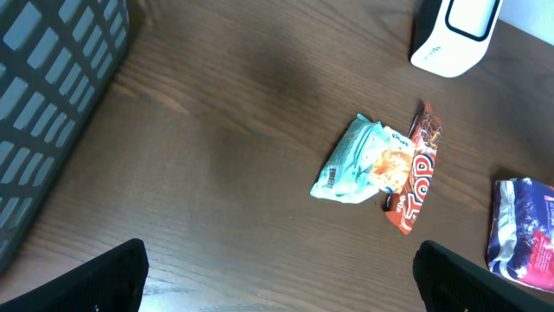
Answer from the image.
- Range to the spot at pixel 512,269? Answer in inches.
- roughly 14.0 in
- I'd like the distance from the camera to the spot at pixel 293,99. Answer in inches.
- roughly 14.4 in
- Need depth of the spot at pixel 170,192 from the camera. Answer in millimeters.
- roughly 307 mm
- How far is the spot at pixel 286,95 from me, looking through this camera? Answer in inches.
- roughly 14.3 in
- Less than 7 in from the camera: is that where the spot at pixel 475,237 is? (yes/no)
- no
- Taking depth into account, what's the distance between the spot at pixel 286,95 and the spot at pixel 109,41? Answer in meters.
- roughly 0.199 m
